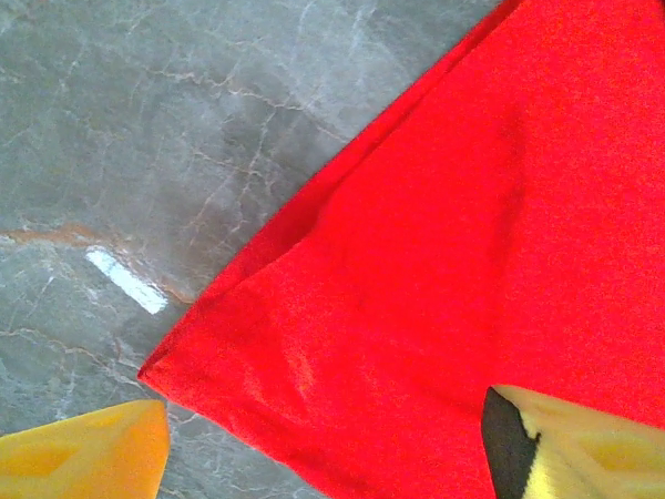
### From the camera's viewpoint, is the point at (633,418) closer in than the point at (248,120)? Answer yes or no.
no

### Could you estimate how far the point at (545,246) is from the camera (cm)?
15.6

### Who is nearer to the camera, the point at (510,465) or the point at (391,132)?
point at (510,465)

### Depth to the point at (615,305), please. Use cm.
16.6

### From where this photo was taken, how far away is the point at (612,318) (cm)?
16.7

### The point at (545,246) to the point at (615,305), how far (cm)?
3.9

